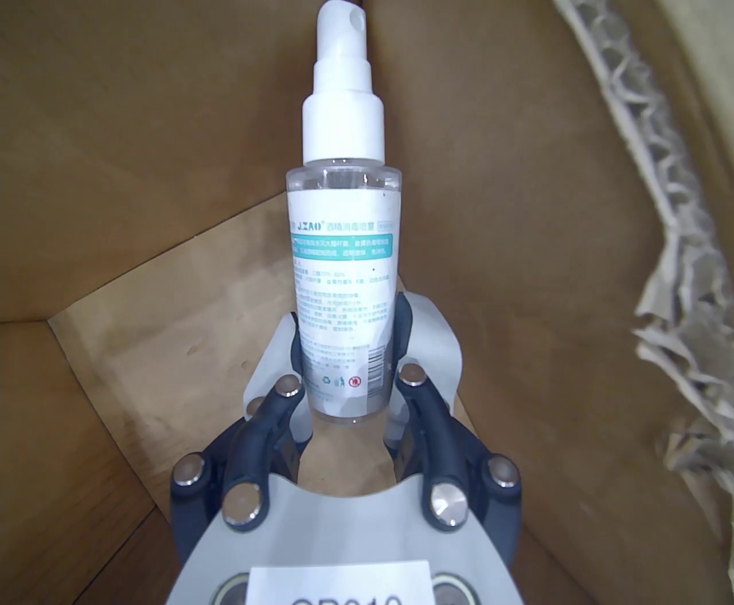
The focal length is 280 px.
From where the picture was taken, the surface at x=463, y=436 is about 7.5cm away.
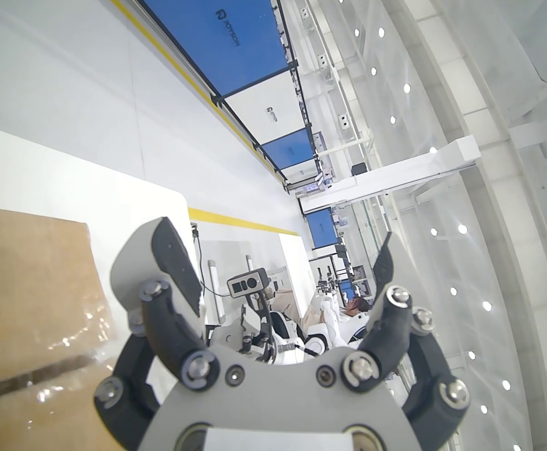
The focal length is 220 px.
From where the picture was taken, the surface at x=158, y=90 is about 171.5cm away.
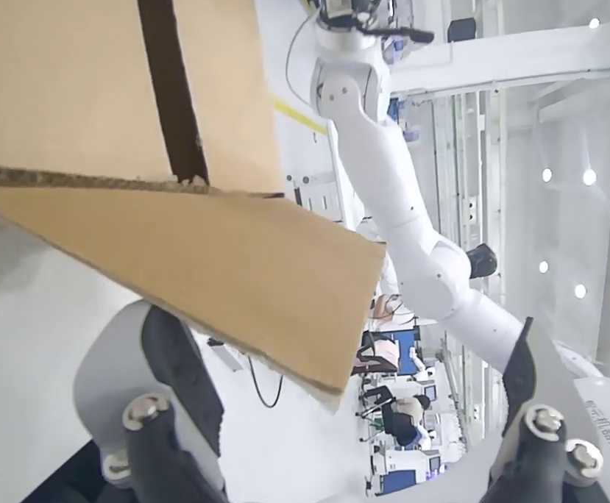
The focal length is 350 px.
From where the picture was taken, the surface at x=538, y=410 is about 7.1cm away.
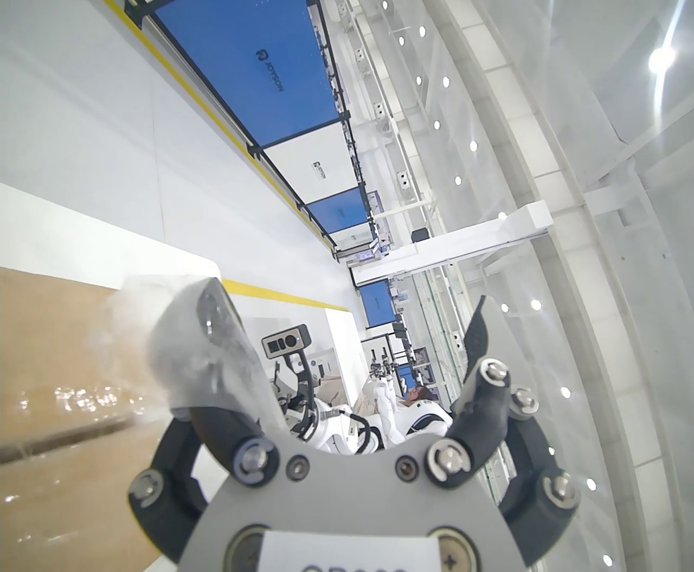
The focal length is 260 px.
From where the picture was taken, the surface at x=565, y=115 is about 370.8cm away.
